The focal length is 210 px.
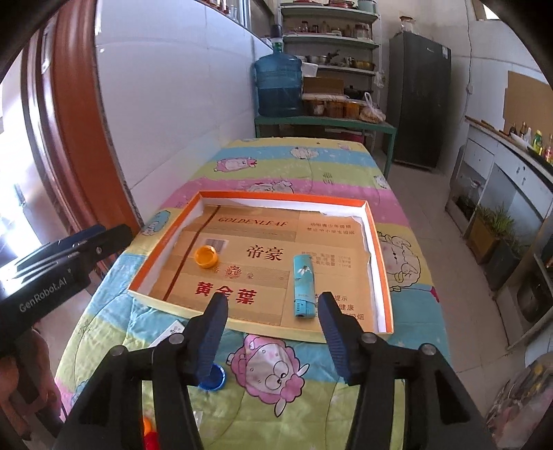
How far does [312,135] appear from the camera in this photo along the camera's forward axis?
1.707 metres

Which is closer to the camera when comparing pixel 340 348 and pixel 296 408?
pixel 340 348

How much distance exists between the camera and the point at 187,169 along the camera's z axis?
507 millimetres

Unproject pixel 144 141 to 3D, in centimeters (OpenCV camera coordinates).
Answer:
(-26.0, -20.2, 33.5)

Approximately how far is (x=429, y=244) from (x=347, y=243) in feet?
3.536

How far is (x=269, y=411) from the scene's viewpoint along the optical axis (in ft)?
0.484

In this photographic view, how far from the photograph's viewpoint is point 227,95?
0.664 metres

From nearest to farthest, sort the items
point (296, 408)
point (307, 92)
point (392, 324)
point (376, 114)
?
point (296, 408) < point (392, 324) < point (376, 114) < point (307, 92)

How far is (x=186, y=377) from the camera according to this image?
61mm

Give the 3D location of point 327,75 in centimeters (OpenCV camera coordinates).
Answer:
(57.0, -176.3, 169.5)

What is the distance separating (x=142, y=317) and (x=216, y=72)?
2.495ft

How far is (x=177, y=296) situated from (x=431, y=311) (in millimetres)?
325

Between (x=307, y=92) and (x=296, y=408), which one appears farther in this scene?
(x=307, y=92)

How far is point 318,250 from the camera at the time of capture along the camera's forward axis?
0.936 ft

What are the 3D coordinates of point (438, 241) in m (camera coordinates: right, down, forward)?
(1.001, -0.002, 1.014)

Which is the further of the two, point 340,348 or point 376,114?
point 376,114

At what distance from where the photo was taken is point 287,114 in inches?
41.28

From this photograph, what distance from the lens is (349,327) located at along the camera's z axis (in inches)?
3.34

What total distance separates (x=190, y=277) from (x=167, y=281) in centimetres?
3.4

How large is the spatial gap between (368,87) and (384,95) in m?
0.225

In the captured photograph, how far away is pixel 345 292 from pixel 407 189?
65.88 inches

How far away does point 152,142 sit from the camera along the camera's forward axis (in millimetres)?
356

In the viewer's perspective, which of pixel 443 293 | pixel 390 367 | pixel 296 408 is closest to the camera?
pixel 390 367
